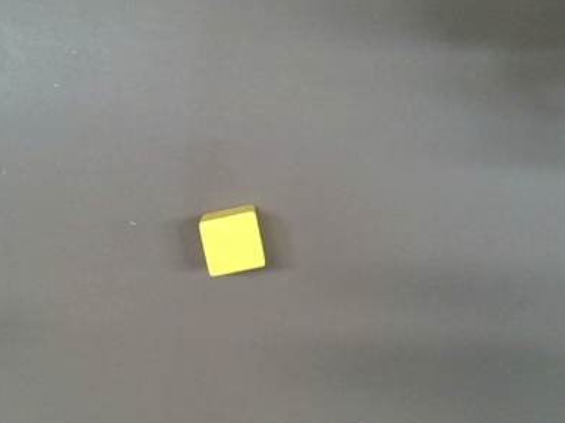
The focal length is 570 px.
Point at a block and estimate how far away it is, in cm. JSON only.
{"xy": [232, 245], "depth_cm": 48.3}
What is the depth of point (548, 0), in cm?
47.9
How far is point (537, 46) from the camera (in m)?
0.48
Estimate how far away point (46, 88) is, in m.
0.52
